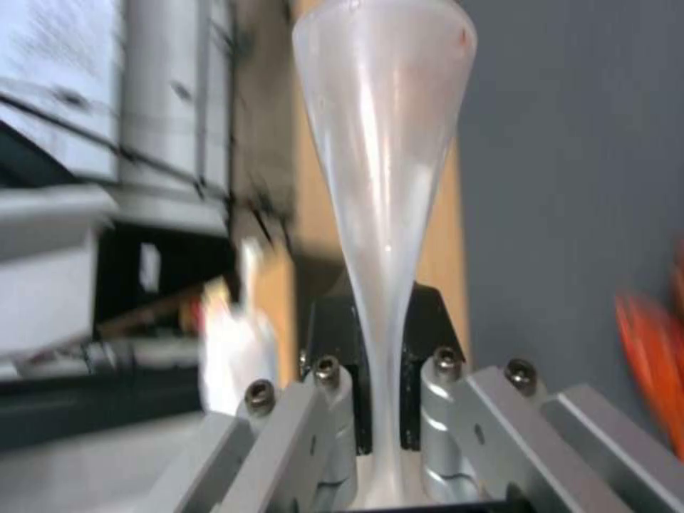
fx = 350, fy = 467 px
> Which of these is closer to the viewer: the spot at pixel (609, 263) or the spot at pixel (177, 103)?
spot at pixel (609, 263)
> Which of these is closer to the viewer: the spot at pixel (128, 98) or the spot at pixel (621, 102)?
spot at pixel (621, 102)
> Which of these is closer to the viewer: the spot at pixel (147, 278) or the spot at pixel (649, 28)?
spot at pixel (649, 28)
